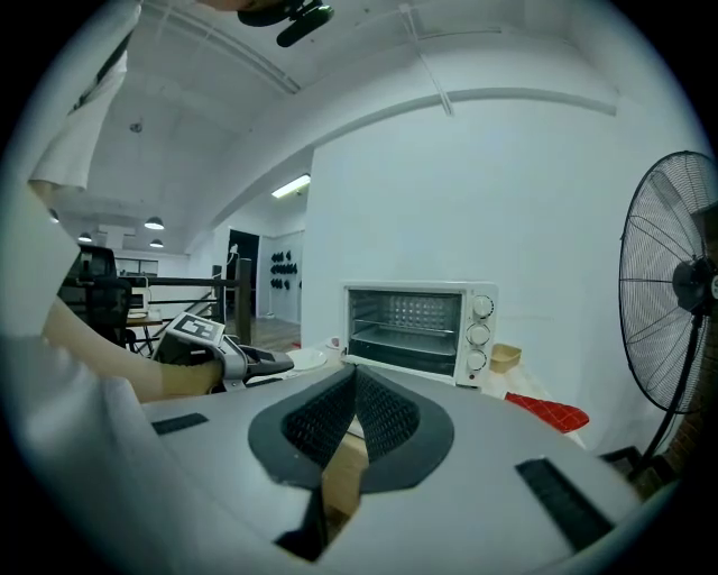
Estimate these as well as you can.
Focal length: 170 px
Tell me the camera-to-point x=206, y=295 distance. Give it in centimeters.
Around 146 cm
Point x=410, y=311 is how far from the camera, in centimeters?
Around 64 cm
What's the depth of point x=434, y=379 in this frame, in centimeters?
Around 37 cm
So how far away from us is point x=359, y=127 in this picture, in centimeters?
Around 94 cm
